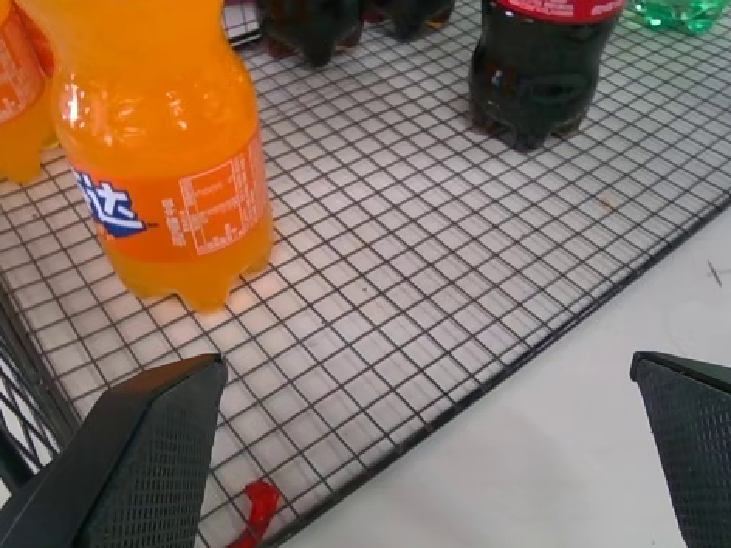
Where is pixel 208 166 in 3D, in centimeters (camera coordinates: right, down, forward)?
(-4.8, -3.3, 18.9)

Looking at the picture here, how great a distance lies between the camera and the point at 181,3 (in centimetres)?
16.0

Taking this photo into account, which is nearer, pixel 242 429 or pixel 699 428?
pixel 699 428

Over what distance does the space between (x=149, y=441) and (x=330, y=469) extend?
0.126 meters

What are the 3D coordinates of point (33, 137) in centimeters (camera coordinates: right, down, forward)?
(-14.4, -5.9, 26.9)

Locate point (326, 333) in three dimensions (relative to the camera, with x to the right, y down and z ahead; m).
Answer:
(-0.015, 0.022, 0.228)

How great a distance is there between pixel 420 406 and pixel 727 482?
13.4cm

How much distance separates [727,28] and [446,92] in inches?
7.92

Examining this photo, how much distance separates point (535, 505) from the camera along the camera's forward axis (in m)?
0.180

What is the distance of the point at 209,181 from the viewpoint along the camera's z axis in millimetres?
192

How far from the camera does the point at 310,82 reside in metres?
0.340

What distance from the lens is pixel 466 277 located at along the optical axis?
0.245m

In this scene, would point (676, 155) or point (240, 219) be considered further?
point (676, 155)

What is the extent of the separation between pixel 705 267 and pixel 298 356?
169mm

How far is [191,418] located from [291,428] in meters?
0.116

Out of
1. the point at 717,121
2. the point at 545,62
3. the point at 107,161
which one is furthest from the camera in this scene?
the point at 717,121

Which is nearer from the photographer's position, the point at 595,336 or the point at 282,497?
the point at 282,497

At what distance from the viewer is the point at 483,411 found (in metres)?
0.203

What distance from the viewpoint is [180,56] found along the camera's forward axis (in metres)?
0.172

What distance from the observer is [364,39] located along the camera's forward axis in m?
0.371

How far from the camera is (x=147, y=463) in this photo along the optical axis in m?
0.071

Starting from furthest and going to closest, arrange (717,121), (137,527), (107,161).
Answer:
(717,121)
(107,161)
(137,527)

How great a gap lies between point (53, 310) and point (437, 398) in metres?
0.151
